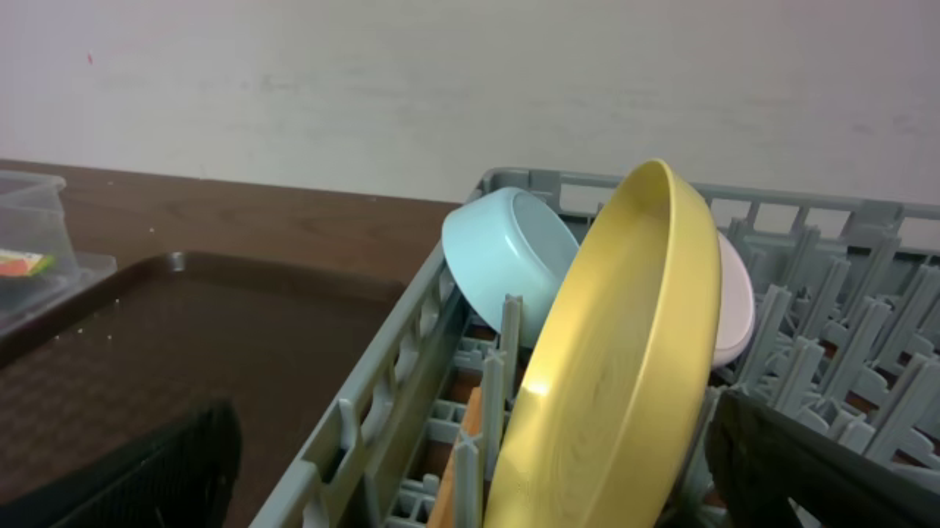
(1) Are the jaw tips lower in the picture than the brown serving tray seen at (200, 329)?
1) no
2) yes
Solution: 2)
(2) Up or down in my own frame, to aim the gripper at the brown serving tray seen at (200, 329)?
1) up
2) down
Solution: 2)
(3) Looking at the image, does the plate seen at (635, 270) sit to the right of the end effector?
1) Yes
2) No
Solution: 1)
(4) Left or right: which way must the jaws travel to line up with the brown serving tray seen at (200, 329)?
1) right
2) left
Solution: 2)
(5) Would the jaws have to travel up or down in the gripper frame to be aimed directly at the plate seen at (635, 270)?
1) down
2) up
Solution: 1)
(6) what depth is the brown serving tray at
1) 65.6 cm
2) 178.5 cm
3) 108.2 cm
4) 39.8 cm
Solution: 4)
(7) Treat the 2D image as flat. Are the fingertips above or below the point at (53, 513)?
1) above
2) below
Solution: 1)
